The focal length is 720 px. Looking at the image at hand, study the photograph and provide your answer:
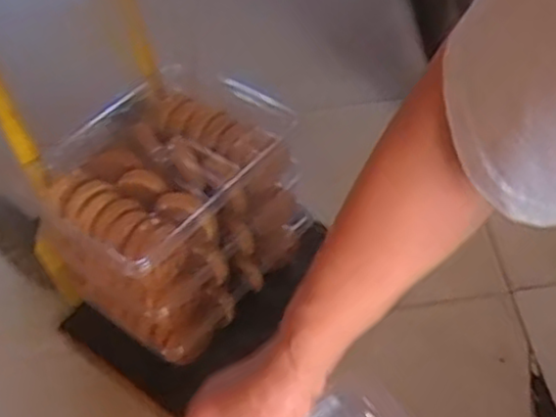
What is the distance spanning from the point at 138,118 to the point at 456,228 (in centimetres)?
90.3

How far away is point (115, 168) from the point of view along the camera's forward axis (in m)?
1.235

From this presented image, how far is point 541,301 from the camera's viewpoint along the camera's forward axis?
1334mm

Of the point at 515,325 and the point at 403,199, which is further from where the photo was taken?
the point at 515,325

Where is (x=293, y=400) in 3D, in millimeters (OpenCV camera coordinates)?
(10, 124, 467)

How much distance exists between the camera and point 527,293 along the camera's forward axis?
1.332m

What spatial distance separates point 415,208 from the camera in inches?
16.60

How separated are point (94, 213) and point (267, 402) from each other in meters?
0.737

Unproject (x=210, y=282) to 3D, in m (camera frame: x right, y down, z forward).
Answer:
(-0.114, 0.126, 1.242)

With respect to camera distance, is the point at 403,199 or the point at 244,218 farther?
the point at 244,218

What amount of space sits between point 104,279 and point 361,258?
877 millimetres

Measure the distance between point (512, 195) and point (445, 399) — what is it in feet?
3.241

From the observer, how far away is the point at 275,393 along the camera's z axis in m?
0.464

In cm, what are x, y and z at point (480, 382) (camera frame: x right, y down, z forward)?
(36.1, 31.0, 127.8)

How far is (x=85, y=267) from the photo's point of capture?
126.2 cm

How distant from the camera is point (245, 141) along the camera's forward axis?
1207mm

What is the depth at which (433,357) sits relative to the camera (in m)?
1.274

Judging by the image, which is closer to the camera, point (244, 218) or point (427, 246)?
point (427, 246)

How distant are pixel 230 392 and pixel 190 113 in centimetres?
85.5

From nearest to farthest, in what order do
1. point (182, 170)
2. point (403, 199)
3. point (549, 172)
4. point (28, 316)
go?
1. point (549, 172)
2. point (403, 199)
3. point (182, 170)
4. point (28, 316)

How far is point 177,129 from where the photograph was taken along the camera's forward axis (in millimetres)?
1260

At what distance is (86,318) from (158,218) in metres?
0.411

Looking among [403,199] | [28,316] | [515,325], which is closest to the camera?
[403,199]
